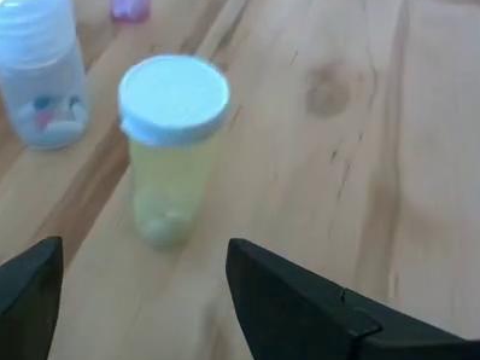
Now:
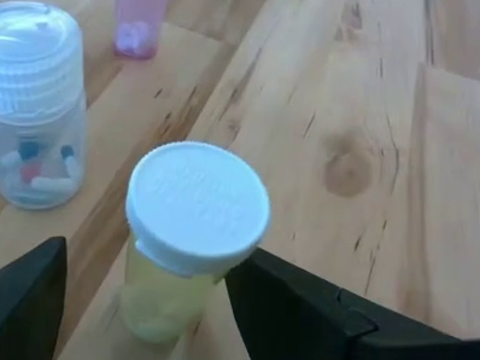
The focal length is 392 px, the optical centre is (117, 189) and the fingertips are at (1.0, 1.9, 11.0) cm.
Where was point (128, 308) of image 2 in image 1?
[138, 212]
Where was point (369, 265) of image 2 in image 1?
[344, 170]
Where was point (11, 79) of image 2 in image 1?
[19, 26]
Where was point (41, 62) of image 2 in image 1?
[40, 12]
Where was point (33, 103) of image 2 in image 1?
[38, 46]
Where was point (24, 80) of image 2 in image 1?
[28, 28]
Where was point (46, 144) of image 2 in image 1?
[55, 93]
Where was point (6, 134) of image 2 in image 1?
[19, 78]
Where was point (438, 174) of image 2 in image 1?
[415, 90]
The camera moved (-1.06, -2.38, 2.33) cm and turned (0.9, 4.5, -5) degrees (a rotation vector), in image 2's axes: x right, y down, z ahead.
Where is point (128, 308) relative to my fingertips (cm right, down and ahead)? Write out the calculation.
In image 1: (138, 212)
Lens distortion: small
Without the rotation = (138, 212) rotated by (-0.9, -4.5, 5) degrees = (105, 219)
Shift in y = 219 − 308 = -89 px
Pixels from centre = 219 − 189 = 30 px
Depth = (focal length × move down − pixels from centre × move ahead) ÷ shift = (392 × (-2.38) − 30 × 2.33) ÷ (-89) = (-932.96 − 69.9) ÷ (-89) = -1002.86 ÷ (-89) = 11.3 cm
Right of the camera = (x − centre x) × depth ÷ focal length = (128 − 117) × 11.3 ÷ 392 = 0.3 cm
Down from the camera = (y − centre y) × depth ÷ focal length = (308 − 189) × 11.3 ÷ 392 = 3.4 cm
From the fingertips = (right, down, depth) − fingertips = (0.3, 3.4, 11.3) − (1.0, 1.9, 11.0) = (-0.7, 1.5, 0.3) cm
Between the fingers? maybe
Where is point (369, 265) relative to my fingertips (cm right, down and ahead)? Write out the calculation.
In image 1: (344, 170)
Lens distortion: small
Without the rotation = (344, 170) rotated by (-0.9, -4.5, 5) degrees = (305, 195)
Shift in y = 195 − 265 = -70 px
Pixels from centre = 195 − 189 = 6 px
Depth = (focal length × move down − pixels from centre × move ahead) ÷ shift = (392 × (-2.38) − 6 × 2.33) ÷ (-70) = (-932.96 − 13.98) ÷ (-70) = -946.94 ÷ (-70) = 13.5 cm
Right of the camera = (x − centre x) × depth ÷ focal length = (369 − 117) × 13.5 ÷ 392 = 8.7 cm
Down from the camera = (y − centre y) × depth ÷ focal length = (265 − 189) × 13.5 ÷ 392 = 2.6 cm
From the fingertips = (right, down, depth) − fingertips = (8.7, 2.6, 13.5) − (1.0, 1.9, 11.0) = (7.7, 0.7, 2.5) cm
Between the fingers? no
